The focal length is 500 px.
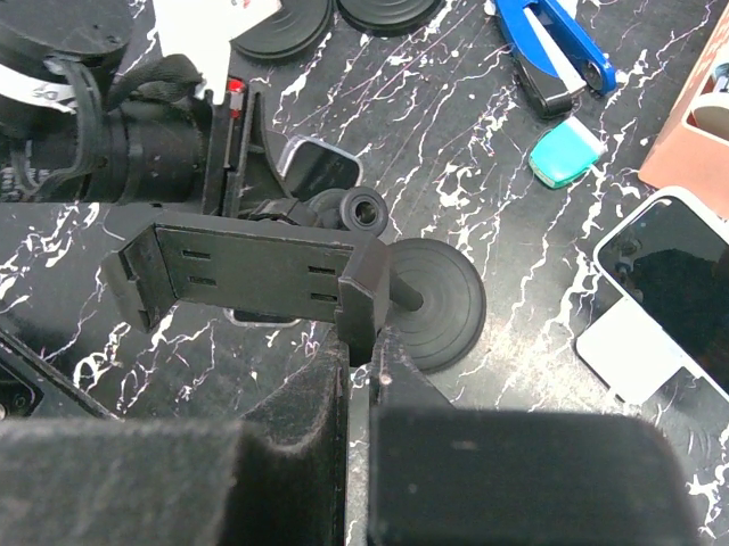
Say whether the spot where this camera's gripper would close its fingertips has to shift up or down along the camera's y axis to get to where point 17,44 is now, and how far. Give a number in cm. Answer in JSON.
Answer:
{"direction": "up", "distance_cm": 9.7}

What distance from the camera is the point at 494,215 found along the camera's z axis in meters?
0.42

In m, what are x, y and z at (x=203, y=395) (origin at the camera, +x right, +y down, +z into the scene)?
(-0.138, 0.105, 0.429)

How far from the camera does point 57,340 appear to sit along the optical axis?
0.47 metres

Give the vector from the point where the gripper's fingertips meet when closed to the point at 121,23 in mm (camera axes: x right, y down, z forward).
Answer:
(-93, -114, 44)

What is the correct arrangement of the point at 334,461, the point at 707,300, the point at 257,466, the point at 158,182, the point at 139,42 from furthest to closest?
the point at 139,42 > the point at 707,300 > the point at 158,182 > the point at 334,461 > the point at 257,466

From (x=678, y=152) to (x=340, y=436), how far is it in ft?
1.22

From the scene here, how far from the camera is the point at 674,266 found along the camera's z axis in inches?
11.66

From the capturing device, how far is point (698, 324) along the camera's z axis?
11.73 inches

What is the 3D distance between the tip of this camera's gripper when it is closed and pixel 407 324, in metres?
0.24

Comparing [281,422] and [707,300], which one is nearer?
[281,422]

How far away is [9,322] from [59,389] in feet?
0.29

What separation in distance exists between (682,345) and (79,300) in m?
0.50

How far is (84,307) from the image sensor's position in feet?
1.54

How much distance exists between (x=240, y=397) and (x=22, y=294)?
245 millimetres

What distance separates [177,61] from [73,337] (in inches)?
12.47

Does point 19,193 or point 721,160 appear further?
point 721,160

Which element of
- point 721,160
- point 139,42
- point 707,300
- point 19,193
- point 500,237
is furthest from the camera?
point 139,42

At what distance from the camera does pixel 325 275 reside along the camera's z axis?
0.433 ft

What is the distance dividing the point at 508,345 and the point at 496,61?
26.3cm

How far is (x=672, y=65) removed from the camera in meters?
0.42

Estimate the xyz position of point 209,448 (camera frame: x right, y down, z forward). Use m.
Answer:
(-0.010, 0.012, 0.034)

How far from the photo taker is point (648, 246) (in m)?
0.30

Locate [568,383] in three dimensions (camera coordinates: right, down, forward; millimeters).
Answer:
(161, 88, 379)

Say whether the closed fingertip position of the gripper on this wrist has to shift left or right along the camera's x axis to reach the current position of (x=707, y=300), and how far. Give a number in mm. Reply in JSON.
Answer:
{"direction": "right", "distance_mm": 211}

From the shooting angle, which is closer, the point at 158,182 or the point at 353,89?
the point at 158,182

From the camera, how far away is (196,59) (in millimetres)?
266
